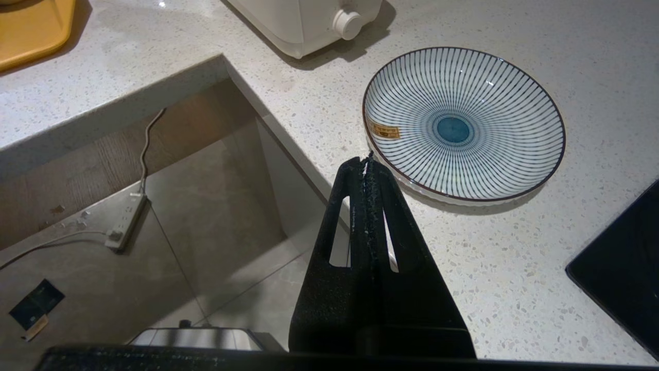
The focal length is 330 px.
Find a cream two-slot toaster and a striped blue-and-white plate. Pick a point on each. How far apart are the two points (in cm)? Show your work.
Cream two-slot toaster: at (302, 24), depth ≈ 32.7 cm
Striped blue-and-white plate: at (463, 121), depth ≈ 33.3 cm
Offset in the image plane ≈ 18.7 cm
Depth offset = 33.3 - 32.7 = 0.6 cm
Total distance = sqrt(offset in the image plane^2 + depth offset^2) = sqrt(18.7^2 + 0.6^2) = 18.7 cm
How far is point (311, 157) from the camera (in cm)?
32.3
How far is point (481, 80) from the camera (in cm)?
34.9
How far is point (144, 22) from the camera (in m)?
0.426
